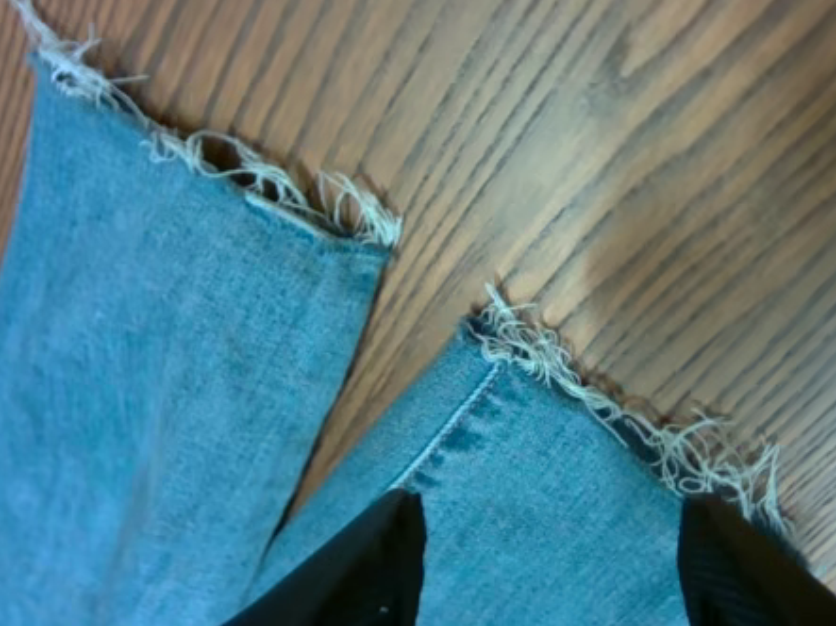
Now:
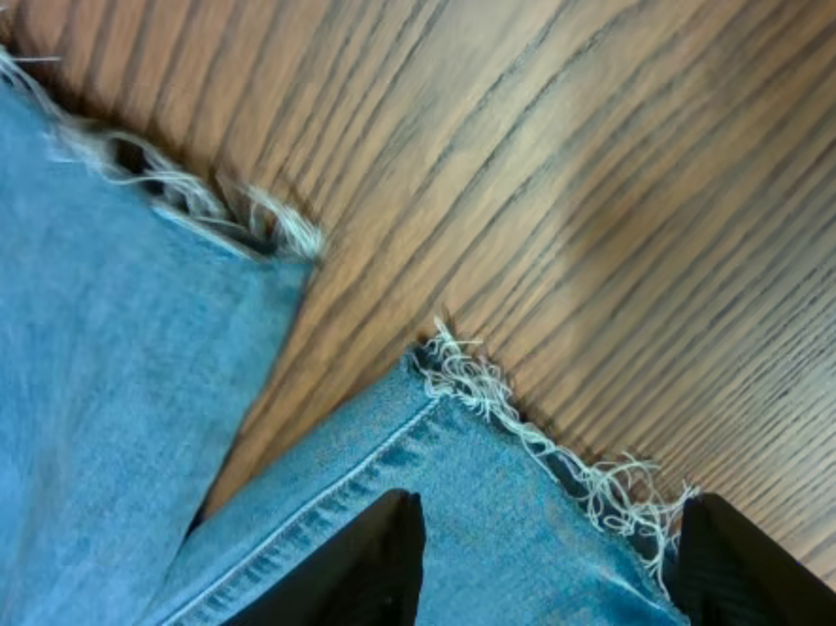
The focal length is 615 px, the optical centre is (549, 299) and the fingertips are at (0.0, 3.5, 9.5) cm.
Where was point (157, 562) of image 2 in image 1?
[236, 583]
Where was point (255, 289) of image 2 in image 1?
[331, 272]
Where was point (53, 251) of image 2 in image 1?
[148, 254]
